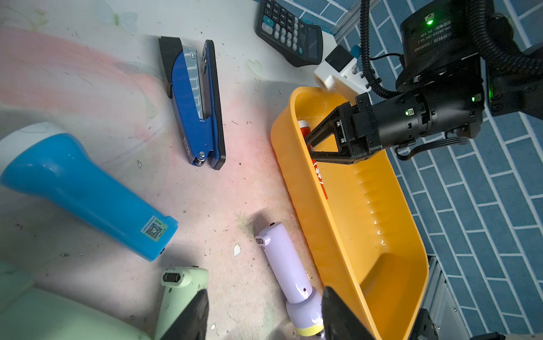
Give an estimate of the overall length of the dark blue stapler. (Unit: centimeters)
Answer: Approximately 13.5 cm
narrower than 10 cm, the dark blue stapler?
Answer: Yes
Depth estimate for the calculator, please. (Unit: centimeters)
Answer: Approximately 38.0 cm
